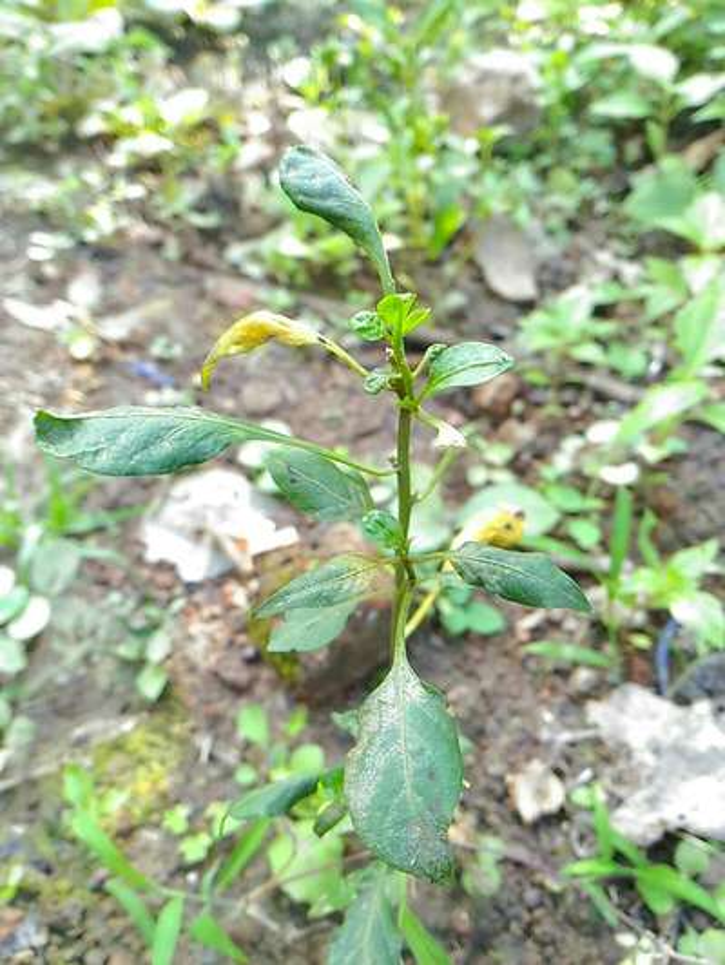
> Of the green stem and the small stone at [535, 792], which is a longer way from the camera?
the small stone
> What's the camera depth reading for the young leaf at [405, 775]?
26.0 centimeters
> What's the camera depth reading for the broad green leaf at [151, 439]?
27.3 centimeters
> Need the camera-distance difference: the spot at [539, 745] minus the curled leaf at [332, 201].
13.2 centimeters
